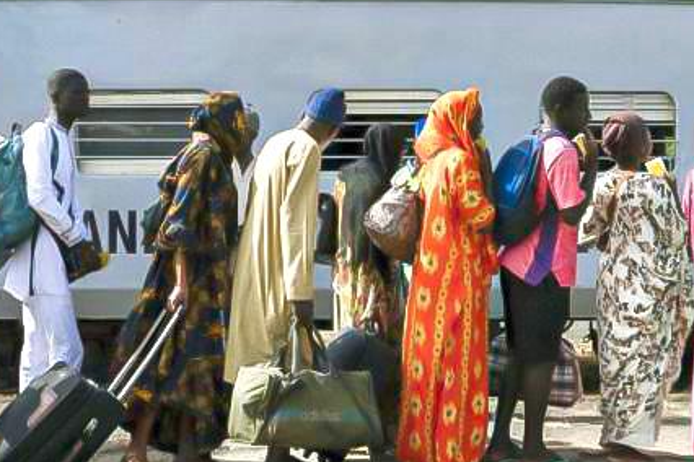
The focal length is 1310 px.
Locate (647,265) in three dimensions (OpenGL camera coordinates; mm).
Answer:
(1314, -153, -5671)

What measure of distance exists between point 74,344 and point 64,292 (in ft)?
0.76

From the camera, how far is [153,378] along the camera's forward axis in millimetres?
5384

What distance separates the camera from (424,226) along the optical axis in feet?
17.8

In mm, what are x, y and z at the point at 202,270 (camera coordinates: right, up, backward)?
(-587, -162, -5371)

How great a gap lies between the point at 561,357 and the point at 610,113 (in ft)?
9.11

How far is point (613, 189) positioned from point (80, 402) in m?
2.46

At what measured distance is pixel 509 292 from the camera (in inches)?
221

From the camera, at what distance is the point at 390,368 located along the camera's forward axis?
5.58 meters

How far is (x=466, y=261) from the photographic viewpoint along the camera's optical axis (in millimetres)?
5409

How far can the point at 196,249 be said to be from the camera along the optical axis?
5.31 m

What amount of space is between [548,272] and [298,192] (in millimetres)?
1123

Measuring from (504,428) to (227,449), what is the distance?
139 centimetres

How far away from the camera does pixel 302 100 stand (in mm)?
8201

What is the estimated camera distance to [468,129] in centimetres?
542

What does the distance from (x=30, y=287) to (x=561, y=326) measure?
225 centimetres

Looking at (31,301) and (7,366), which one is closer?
(31,301)

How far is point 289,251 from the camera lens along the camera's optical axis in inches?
205

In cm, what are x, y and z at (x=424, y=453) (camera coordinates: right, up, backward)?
(32, -93, -547)

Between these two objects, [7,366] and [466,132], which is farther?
[7,366]
